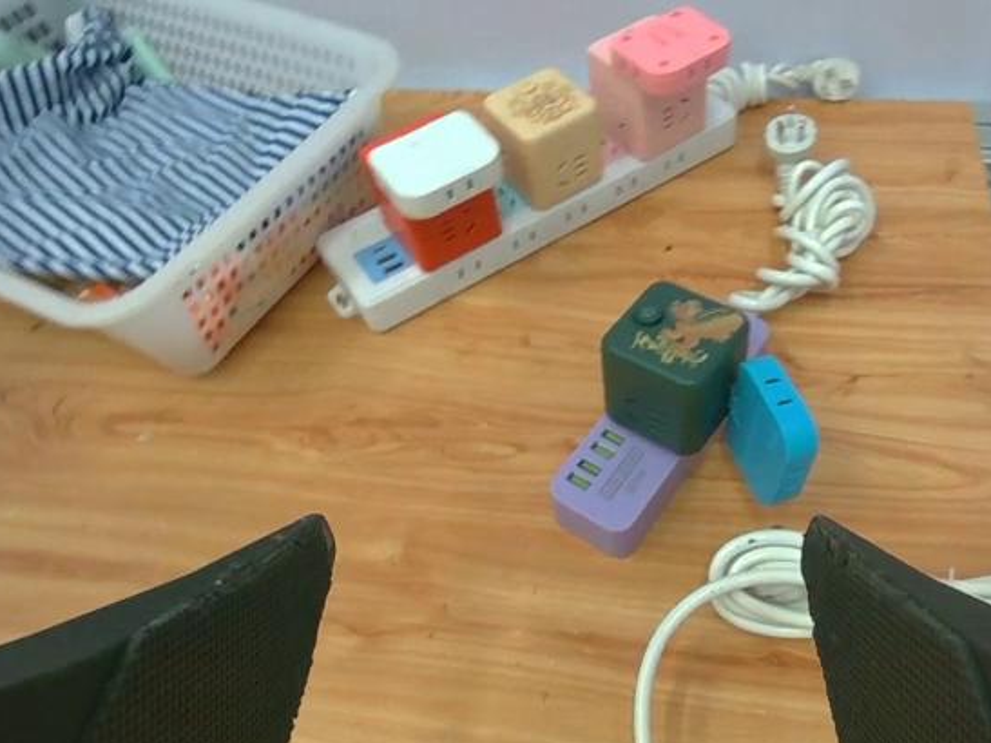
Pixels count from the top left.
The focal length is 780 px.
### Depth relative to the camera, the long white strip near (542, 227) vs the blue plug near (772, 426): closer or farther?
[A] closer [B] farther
B

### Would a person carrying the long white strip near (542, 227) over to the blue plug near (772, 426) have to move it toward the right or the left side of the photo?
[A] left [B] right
B

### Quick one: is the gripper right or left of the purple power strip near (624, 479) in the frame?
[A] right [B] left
B

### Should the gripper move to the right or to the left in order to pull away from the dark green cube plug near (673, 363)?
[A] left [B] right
A

